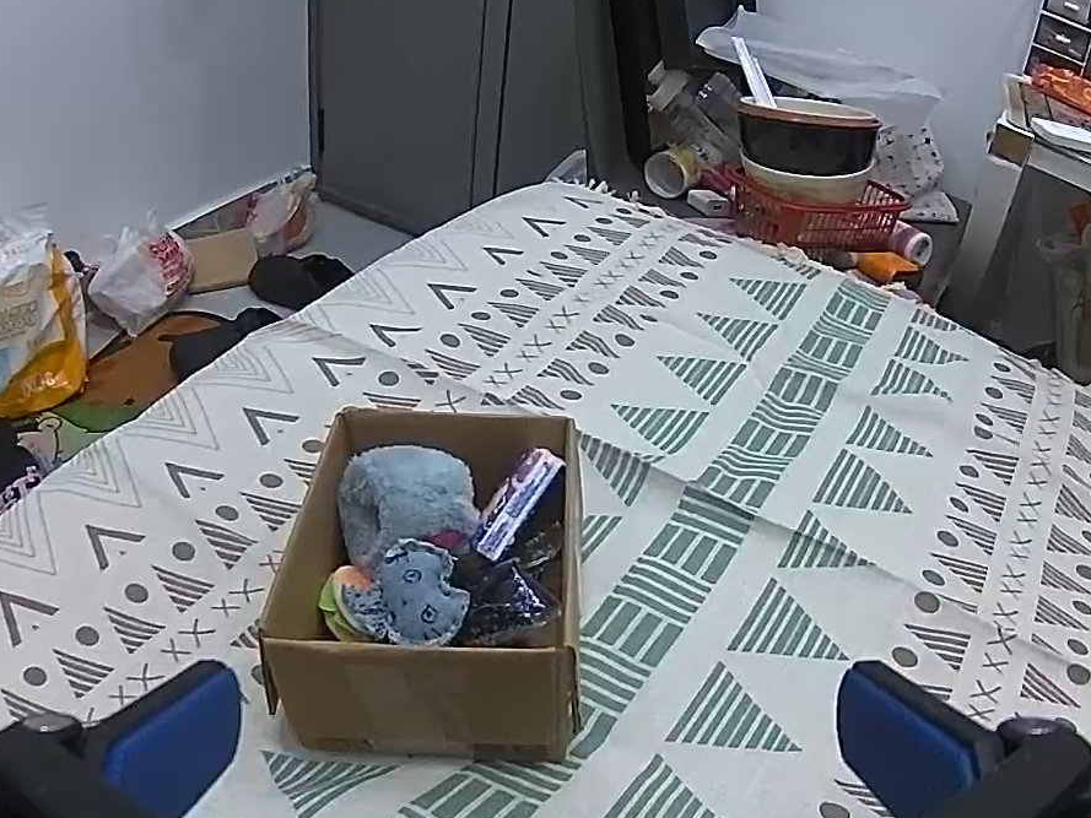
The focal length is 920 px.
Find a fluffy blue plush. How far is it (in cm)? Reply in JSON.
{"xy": [399, 499], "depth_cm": 50.6}
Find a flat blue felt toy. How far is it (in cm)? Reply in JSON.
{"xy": [417, 603], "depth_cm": 48.7}
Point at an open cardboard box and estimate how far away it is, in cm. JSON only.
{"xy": [430, 689], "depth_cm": 41.7}
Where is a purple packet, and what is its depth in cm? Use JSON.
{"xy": [522, 487], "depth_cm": 52.1}
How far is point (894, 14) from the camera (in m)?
1.111
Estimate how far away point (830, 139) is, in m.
0.870
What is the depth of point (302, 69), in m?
1.740
